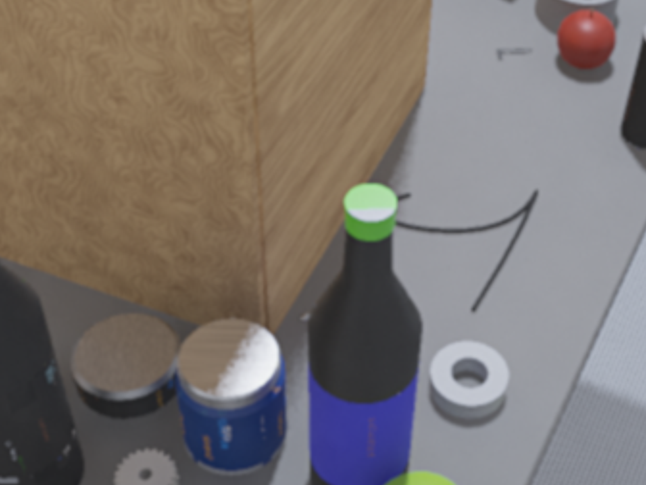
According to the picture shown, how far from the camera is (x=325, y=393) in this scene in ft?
2.52

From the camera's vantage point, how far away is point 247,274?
92.0cm

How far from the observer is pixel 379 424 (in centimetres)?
78.0

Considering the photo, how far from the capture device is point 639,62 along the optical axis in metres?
1.09

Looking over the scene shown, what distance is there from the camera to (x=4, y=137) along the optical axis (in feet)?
3.04

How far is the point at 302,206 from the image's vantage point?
95.5cm

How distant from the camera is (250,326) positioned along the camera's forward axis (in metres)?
0.87

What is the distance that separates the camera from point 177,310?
3.269ft
